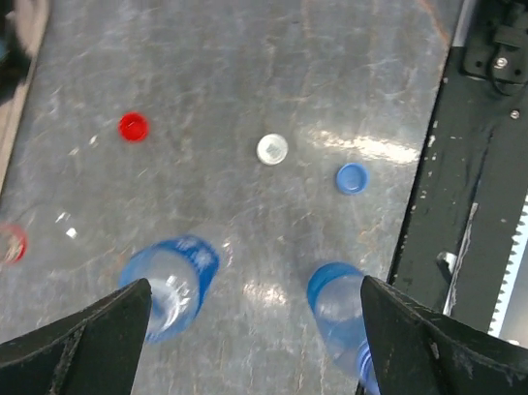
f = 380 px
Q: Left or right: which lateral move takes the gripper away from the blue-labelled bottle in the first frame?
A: right
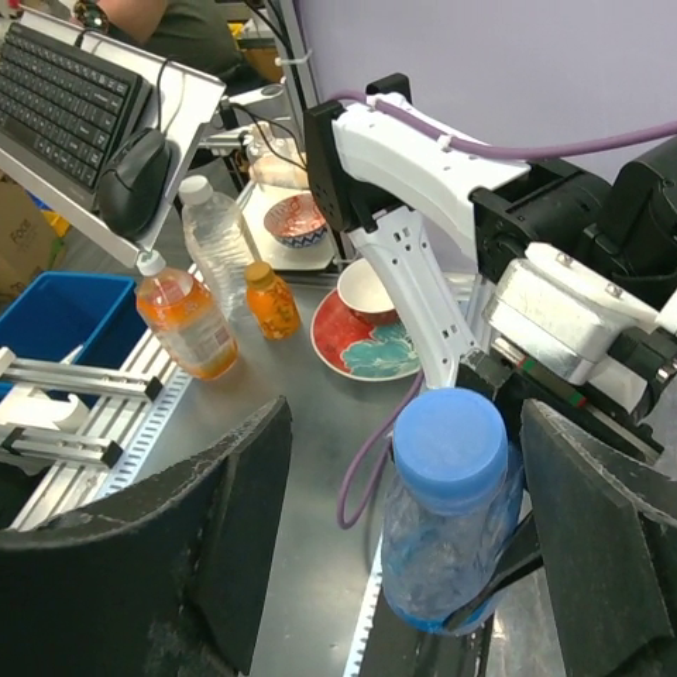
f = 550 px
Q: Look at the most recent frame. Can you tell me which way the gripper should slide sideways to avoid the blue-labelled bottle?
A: left
